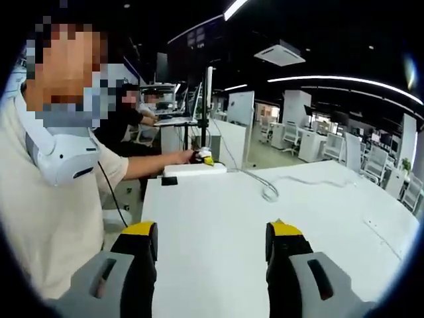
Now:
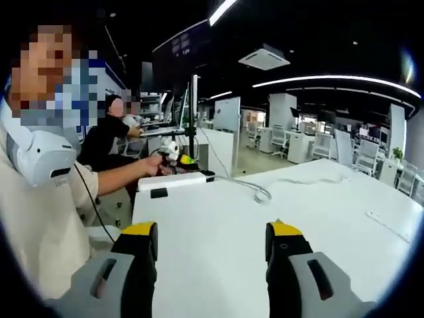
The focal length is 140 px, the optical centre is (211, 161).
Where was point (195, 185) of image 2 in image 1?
[205, 177]
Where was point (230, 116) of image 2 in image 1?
[243, 110]
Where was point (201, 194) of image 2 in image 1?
[210, 186]
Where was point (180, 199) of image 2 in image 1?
[189, 190]
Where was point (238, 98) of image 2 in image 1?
[252, 92]
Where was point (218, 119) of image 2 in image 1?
[232, 111]
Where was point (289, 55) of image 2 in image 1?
[305, 54]
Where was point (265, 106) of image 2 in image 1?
[279, 102]
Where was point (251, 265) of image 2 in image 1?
[249, 256]
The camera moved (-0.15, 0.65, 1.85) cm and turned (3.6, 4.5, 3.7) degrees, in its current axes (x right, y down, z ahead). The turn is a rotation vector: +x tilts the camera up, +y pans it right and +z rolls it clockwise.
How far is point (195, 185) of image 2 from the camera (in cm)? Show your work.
Same point in image 1: (205, 177)
Lens distortion: small
Without the rotation = (205, 177) rotated by (-3.6, -4.5, -3.7) degrees = (195, 187)
Parallax in y = 187 - 185 = 2 px, too small to triangulate
Depth: about 43.8 cm
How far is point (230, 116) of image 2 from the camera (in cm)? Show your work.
Same point in image 1: (243, 110)
Lens distortion: small
Without the rotation = (243, 110) rotated by (-3.6, -4.5, -3.7) degrees = (228, 119)
Parallax in y = 119 - 116 = 3 px, too small to triangulate
Depth: about 244.2 cm
